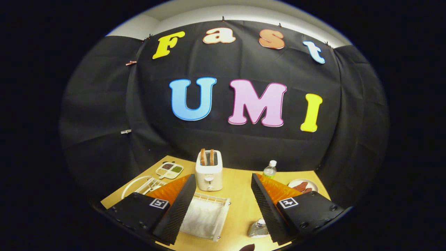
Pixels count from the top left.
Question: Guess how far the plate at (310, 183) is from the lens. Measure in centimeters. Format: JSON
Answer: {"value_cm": 46.0}

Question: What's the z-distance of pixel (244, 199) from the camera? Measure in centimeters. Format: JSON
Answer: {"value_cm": 43.8}

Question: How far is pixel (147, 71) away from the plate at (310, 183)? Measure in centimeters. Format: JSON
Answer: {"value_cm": 147.4}

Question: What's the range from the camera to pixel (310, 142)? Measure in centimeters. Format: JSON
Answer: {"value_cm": 68.7}

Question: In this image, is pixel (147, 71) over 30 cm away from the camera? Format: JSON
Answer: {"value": true}

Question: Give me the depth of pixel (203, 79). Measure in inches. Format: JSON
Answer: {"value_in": 25.3}

